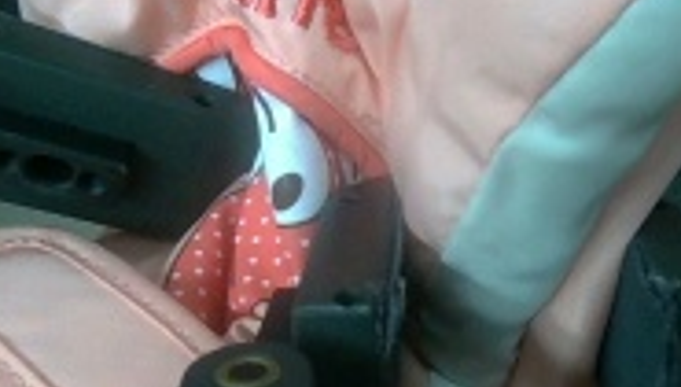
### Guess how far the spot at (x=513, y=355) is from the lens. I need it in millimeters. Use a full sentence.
In camera coordinates, the spot at (x=513, y=355) has a depth of 88 mm.

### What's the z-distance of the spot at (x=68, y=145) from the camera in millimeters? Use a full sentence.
The estimated depth of the spot at (x=68, y=145) from the camera is 91 mm.

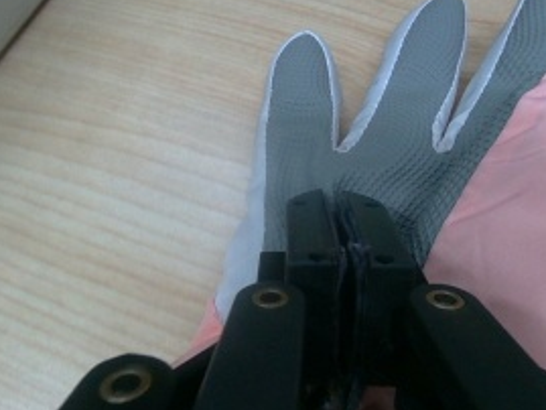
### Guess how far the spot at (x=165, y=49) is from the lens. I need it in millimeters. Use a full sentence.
In camera coordinates, the spot at (x=165, y=49) has a depth of 182 mm.

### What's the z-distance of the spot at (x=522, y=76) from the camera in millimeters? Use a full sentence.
The estimated depth of the spot at (x=522, y=76) from the camera is 105 mm.

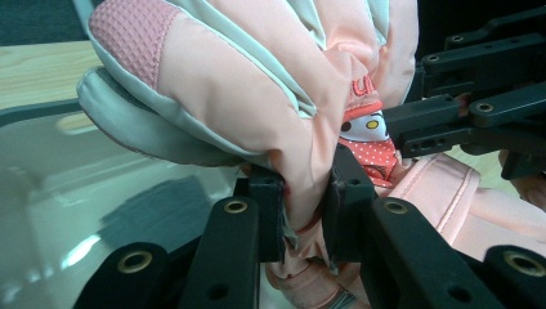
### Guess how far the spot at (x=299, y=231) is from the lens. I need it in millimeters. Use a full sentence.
In camera coordinates, the spot at (x=299, y=231) has a depth of 91 mm.

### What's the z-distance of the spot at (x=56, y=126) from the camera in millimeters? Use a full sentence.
The estimated depth of the spot at (x=56, y=126) from the camera is 225 mm.

